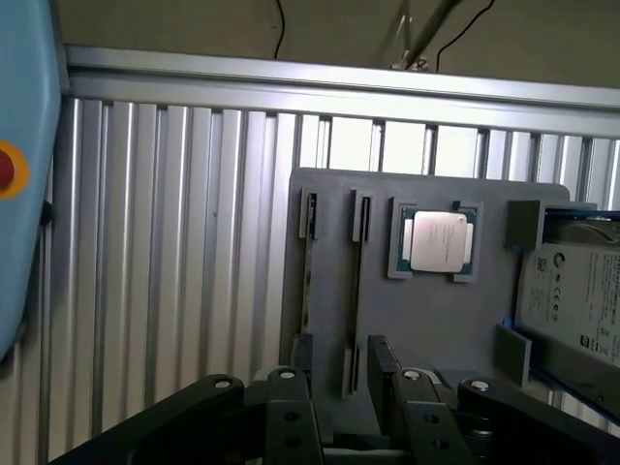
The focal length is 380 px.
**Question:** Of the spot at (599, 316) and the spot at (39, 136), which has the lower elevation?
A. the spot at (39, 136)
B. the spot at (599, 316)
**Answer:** A

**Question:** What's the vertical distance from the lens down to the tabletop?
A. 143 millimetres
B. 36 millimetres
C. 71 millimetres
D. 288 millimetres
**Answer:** D

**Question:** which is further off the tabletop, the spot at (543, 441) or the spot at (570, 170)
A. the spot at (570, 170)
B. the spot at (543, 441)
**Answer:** B

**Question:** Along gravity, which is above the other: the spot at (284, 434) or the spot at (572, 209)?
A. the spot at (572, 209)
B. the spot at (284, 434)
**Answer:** B

